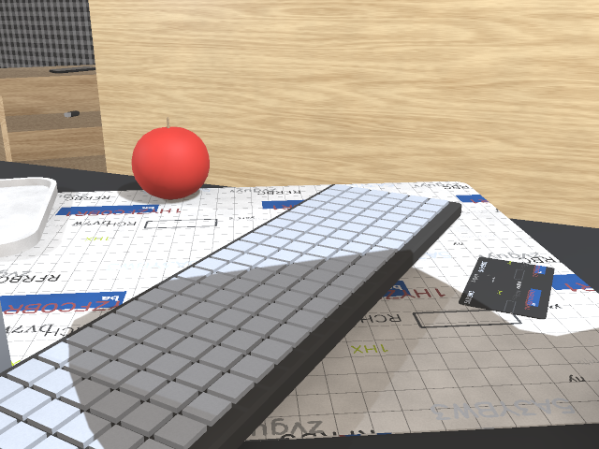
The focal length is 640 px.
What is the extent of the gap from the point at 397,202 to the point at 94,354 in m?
0.32

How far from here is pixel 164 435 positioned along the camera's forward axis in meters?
0.27

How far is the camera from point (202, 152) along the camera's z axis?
61.7 centimetres

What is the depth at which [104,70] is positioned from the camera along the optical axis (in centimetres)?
108.8

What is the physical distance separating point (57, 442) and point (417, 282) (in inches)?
10.54

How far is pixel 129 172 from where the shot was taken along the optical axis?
113.8 cm

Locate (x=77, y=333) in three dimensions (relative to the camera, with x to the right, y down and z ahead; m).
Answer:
(-0.123, 0.060, 0.352)

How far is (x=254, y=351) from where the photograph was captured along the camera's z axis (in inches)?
13.17

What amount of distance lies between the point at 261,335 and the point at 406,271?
0.15 meters

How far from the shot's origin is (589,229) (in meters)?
0.56

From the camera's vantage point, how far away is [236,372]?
31.7 cm

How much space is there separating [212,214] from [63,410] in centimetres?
32.0

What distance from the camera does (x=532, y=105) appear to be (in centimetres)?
85.9

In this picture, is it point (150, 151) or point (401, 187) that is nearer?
point (150, 151)

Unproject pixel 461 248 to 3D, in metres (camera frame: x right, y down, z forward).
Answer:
(0.129, 0.019, 0.514)
